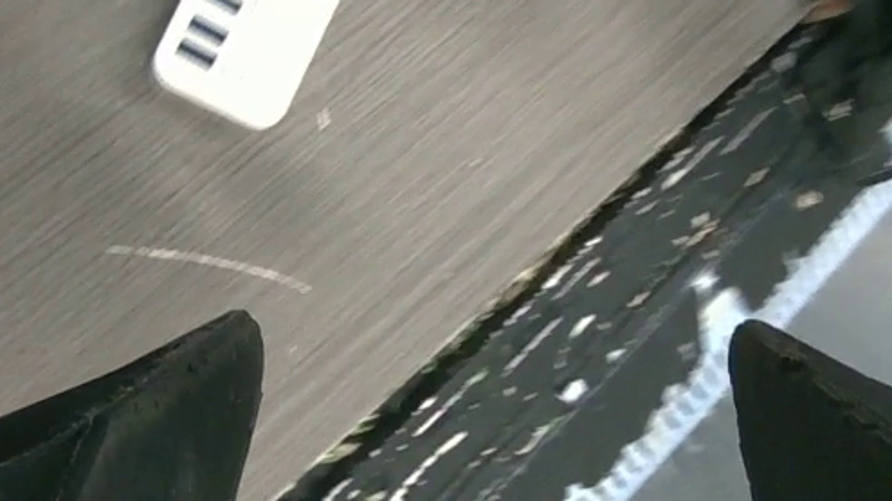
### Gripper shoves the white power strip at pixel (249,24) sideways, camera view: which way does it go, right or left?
left

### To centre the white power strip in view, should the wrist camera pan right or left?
left

